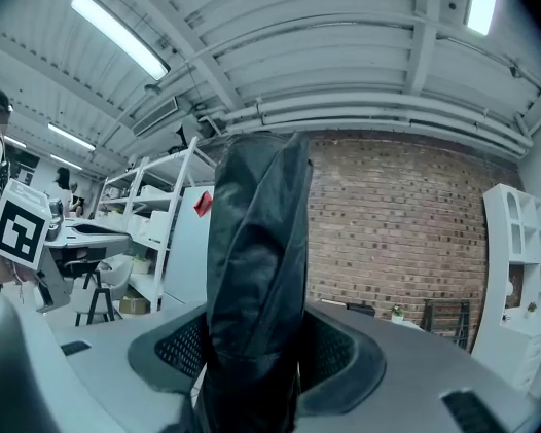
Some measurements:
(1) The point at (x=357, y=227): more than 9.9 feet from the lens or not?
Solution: no
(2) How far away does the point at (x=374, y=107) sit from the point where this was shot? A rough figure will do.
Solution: about 4 feet
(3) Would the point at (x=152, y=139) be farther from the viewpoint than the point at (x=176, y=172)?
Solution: yes
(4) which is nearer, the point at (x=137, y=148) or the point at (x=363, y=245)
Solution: the point at (x=363, y=245)
